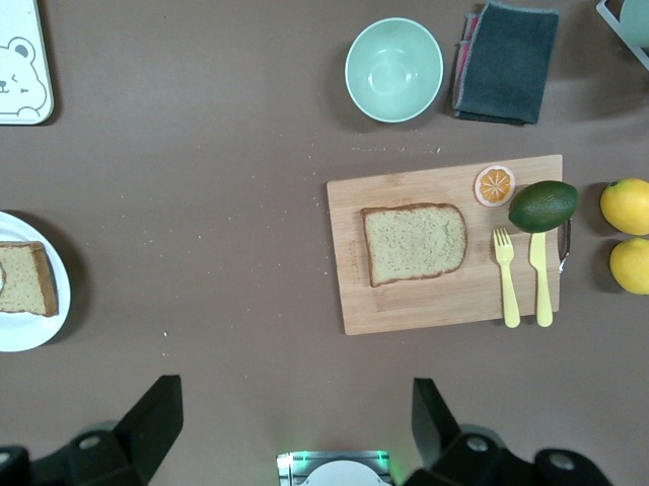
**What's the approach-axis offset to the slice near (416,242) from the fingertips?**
The slice near (416,242) is 0.392 m ahead.

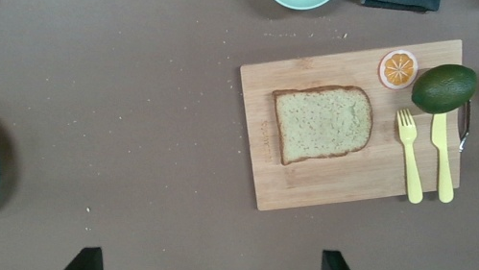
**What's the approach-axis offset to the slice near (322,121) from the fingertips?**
The slice near (322,121) is 0.395 m ahead.

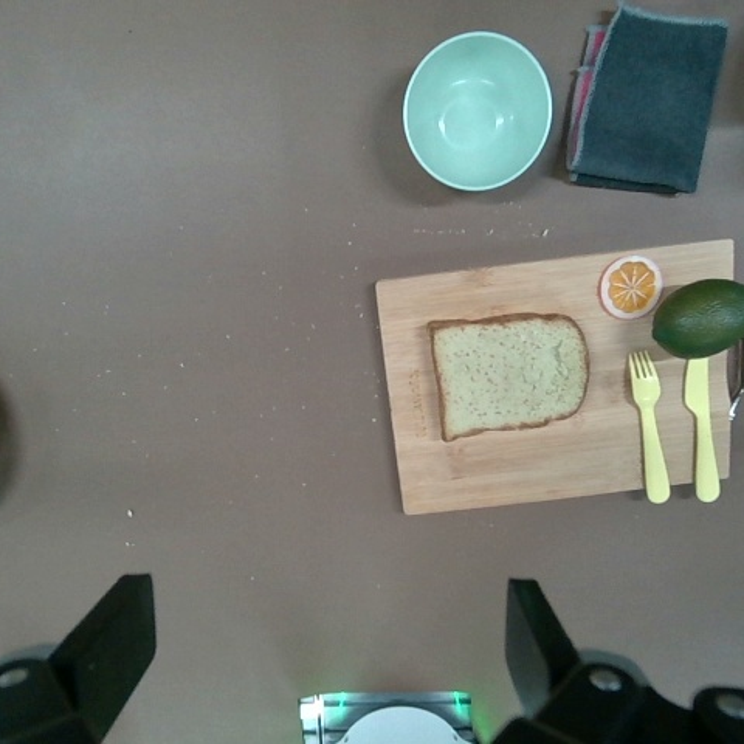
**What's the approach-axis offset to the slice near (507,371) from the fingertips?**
The slice near (507,371) is 0.394 m ahead.

